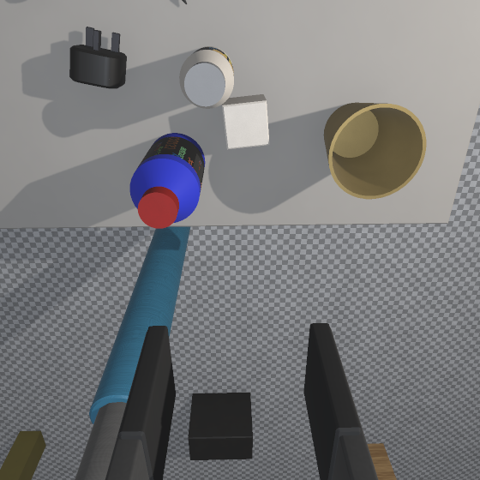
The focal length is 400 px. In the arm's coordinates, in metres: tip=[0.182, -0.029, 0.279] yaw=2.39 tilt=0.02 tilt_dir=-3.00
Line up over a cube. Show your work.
Cube: at (246, 122)
Where the gripper would land: (232, 121)
Offset right in the image ≈ 0.013 m
Offset up in the image ≈ 0.000 m
Image right, in the arm's axes = (cos(yaw), sin(yaw)) = (cos(2.39), sin(2.39)) = (-0.731, 0.683)
Image up, in the arm's axes = (-sin(yaw), cos(yaw)) = (-0.683, -0.731)
Move = offset right * image right + offset up * image up = 0.013 * (-0.731, 0.683) + 0.000 * (-0.683, -0.731) = (-0.010, 0.009) m
Target = tip + move = (0.182, -0.029) + (-0.010, 0.009) = (0.172, -0.020) m
Length of the move = sqrt((-0.010)^2 + 0.009^2) = 0.013 m
Lined up before moving (within 0.02 m)? 0.013 < 0.02, so yes
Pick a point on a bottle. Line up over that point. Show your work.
Bottle: at (207, 77)
Where the gripper would land: (232, 121)
Offset right in the image ≈ -0.018 m
Offset up in the image ≈ 0.044 m
Image right, in the arm's axes = (cos(yaw), sin(yaw)) = (cos(2.39), sin(2.39)) = (-0.731, 0.683)
Image up, in the arm's axes = (-sin(yaw), cos(yaw)) = (-0.683, -0.731)
Move = offset right * image right + offset up * image up = -0.018 * (-0.731, 0.683) + 0.044 * (-0.683, -0.731) = (-0.017, -0.044) m
Target = tip + move = (0.182, -0.029) + (-0.017, -0.044) = (0.165, -0.073) m
Length of the move = sqrt((-0.017)^2 + (-0.044)^2) = 0.047 m
Lined up before moving (within 0.02 m)? 0.047 >= 0.02, so no
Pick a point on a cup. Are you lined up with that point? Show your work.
Cup: at (374, 148)
Where the gripper would land: (232, 121)
Offset right in the image ≈ 0.143 m
Offset up in the image ≈ -0.035 m
Image right, in the arm's axes = (cos(yaw), sin(yaw)) = (cos(2.39), sin(2.39)) = (-0.731, 0.683)
Image up, in the arm's axes = (-sin(yaw), cos(yaw)) = (-0.683, -0.731)
Move = offset right * image right + offset up * image up = 0.143 * (-0.731, 0.683) + (-0.035) * (-0.683, -0.731) = (-0.081, 0.123) m
Target = tip + move = (0.182, -0.029) + (-0.081, 0.123) = (0.101, 0.094) m
Length of the move = sqrt((-0.081)^2 + 0.123^2) = 0.147 m
Lined up (within 0.02 m)? 0.147 >= 0.02, so no
